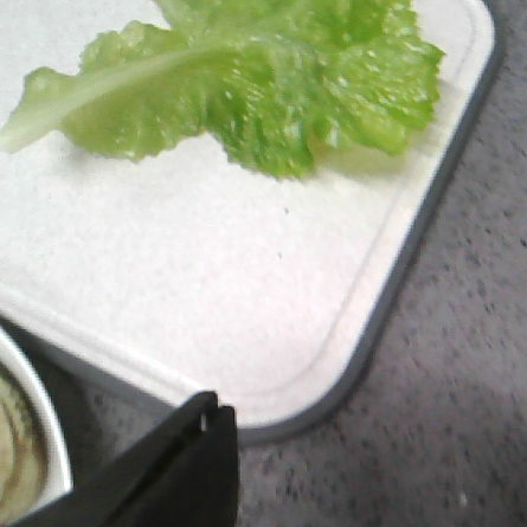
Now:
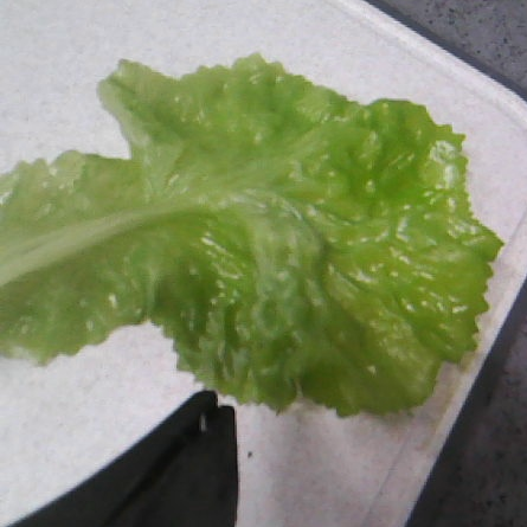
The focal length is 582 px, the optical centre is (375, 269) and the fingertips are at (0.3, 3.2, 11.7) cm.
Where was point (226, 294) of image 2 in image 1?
[254, 112]
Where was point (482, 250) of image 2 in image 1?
[430, 56]
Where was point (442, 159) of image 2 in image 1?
[397, 15]
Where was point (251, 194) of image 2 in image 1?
[263, 36]
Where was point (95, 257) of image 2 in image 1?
[161, 88]
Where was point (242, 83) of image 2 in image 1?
out of view
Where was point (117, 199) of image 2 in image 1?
[170, 48]
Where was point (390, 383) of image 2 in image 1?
[376, 147]
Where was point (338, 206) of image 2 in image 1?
[324, 44]
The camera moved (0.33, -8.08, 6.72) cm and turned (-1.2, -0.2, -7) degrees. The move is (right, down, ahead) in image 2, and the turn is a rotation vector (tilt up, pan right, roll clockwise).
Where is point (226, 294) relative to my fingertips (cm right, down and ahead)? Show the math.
Same point in image 1: (254, 112)
Lens distortion: small
Without the rotation = (254, 112) rotated by (1.2, 0.2, 7) degrees = (276, 85)
Parallax in y = 85 - 294 = -209 px
Pixels from centre = 85 - 269 = -184 px
Depth = (focal length · move down - pixels from centre · move ahead) / parallax = (582 · (-8.08) - (-184) · 6.72) / (-209) = (-4702.56 - (-1236.48)) / (-209) = -3466.08 / (-209) = 16.6 cm
Right of the camera = (x - centre x) · depth / focal length = (226 - 375) · 16.6 / 582 = -4.2 cm
Down from the camera = (y - centre y) · depth / focal length = (294 - 269) · 16.6 / 582 = 0.7 cm
Offset = (right, down, depth) - fingertips = (-4.2, 0.7, 16.6) - (0.3, 3.2, 11.7) = (-4.5, -2.5, 4.9) cm
Between the fingers? no
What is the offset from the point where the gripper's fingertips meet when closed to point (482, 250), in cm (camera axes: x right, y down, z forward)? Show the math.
Same point in image 1: (430, 56)
Lens distortion: small
Without the rotation = (430, 56) rotated by (1.2, 0.2, 7) degrees = (459, 51)
Parallax in y = 51 - 250 = -199 px
Pixels from centre = 51 - 269 = -218 px
Depth = (focal length · move down - pixels from centre · move ahead) / parallax = (582 · (-8.08) - (-218) · 6.72) / (-199) = (-4702.56 - (-1464.96)) / (-199) = -3237.6 / (-199) = 16.3 cm
Right of the camera = (x - centre x) · depth / focal length = (482 - 375) · 16.3 / 582 = 3.0 cm
Down from the camera = (y - centre y) · depth / focal length = (250 - 269) · 16.3 / 582 = -0.5 cm
Offset = (right, down, depth) - fingertips = (3.0, -0.5, 16.3) - (0.3, 3.2, 11.7) = (2.7, -3.7, 4.6) cm
Between the fingers? no
